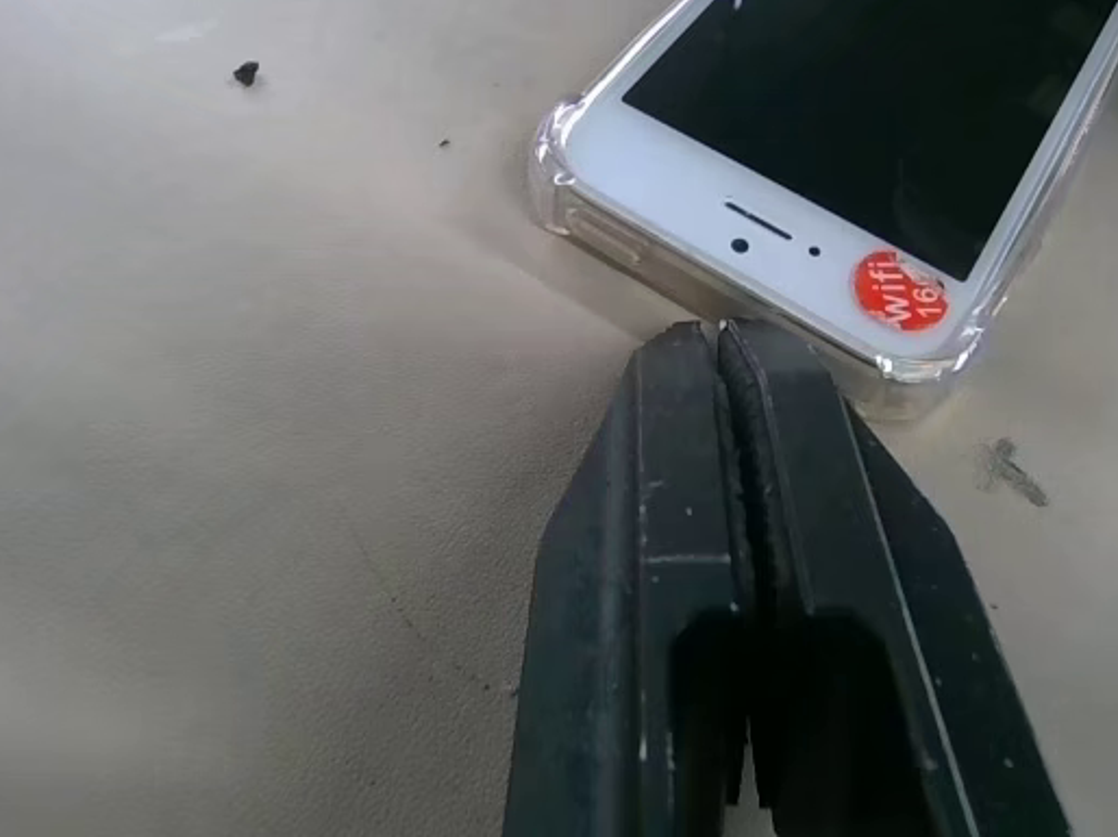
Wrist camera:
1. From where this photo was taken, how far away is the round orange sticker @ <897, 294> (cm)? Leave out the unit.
10.2
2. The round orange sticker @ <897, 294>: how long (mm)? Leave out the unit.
11
